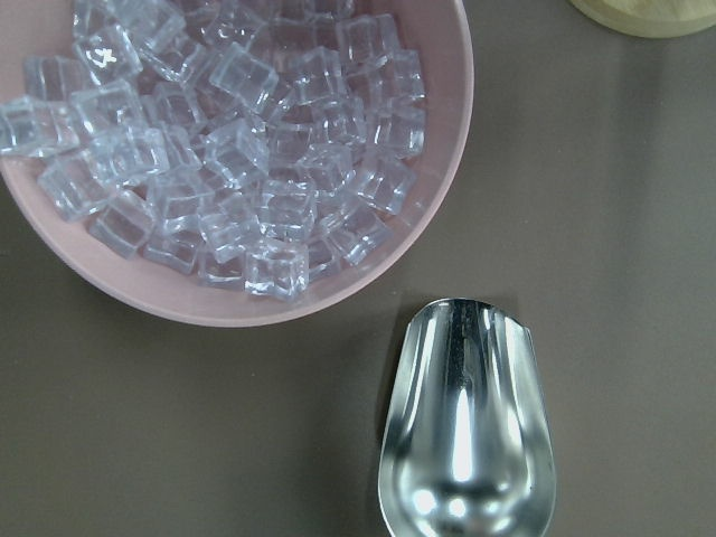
Query: How much distance lies between the surface at [38, 365] and the steel scoop at [464, 426], point to point? (Unit: mm) Reply in plain English.
Result: Roughly 260 millimeters.
Query: Give the 3D distance separating the surface at [361, 151] and the surface at [512, 501]. (Unit: mm) Reply in plain English.
Result: Around 213 millimeters, point to point.
Query: What's the depth to the surface at [38, 365]? (Unit: mm) Reply in plain English.
Result: Depth: 316 millimeters.
Query: What's the range from the camera to the steel scoop at [464, 426]? (Unit: mm) Reply in plain English.
Result: About 298 millimeters.
Query: Is the surface at [512, 501] in front of the surface at [361, 151], as seen from the camera? Return a boolean.
Result: false
Query: How distant is the surface at [445, 281] from the surface at [647, 520]? (Unit: mm) Reply in plain English.
Result: About 201 millimeters, straight-line.
Query: Order the surface at [445, 281] and the surface at [283, 181] by distance to the camera: which is closest? Reply in plain English.
Result: The surface at [283, 181] is in front.
Query: From where this photo was taken, how far away is the surface at [584, 388]? (Unit: mm) Reply in plain English.
Result: Roughly 319 millimeters from the viewpoint.
